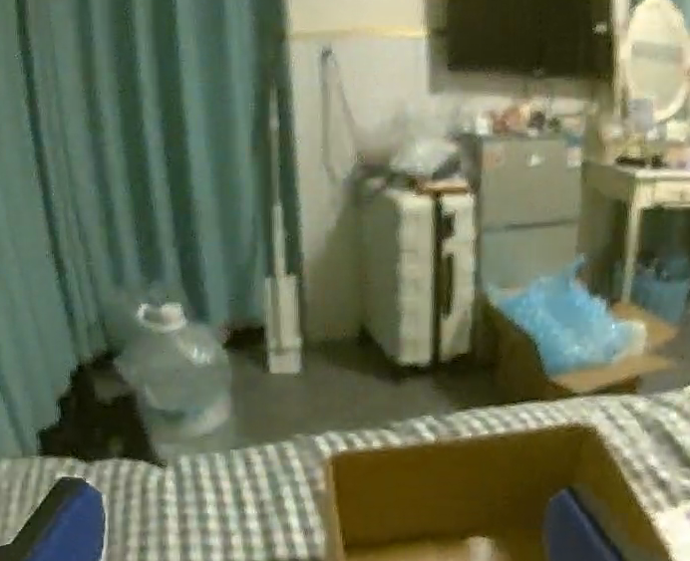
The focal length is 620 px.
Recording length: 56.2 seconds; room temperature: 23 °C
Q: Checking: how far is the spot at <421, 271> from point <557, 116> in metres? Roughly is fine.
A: 0.9
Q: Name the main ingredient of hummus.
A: Chickpeas
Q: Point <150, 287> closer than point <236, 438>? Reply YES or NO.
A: NO
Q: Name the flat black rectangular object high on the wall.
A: A television, by the look of it
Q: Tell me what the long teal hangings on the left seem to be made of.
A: They seem to be made of fabric.
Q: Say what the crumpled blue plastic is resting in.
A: The crumpled blue plastic is in an open cardboard box on the floor.
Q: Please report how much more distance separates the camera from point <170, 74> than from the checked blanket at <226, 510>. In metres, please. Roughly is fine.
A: 1.5
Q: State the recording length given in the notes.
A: The recording length is 56.2 seconds.
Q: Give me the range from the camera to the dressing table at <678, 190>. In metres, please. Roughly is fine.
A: 2.0
